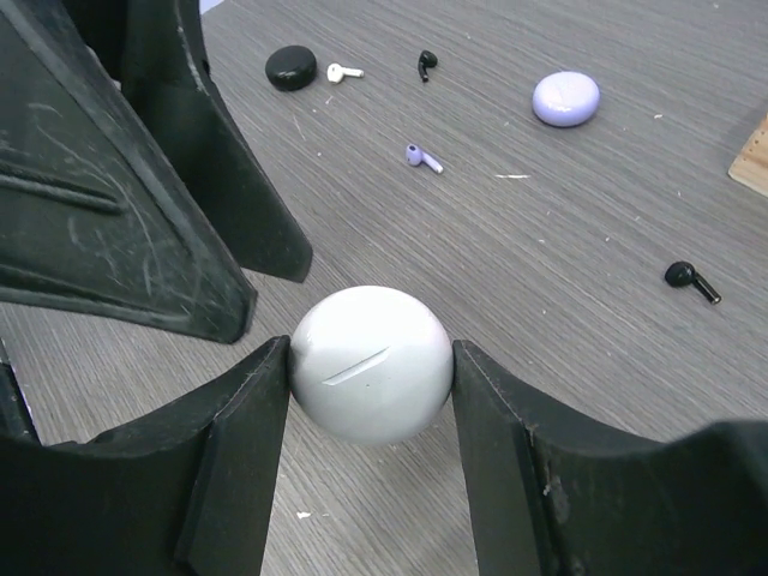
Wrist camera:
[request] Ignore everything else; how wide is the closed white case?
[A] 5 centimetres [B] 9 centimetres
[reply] [A] 5 centimetres
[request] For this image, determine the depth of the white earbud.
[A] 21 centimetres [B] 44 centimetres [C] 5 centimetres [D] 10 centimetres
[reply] [B] 44 centimetres
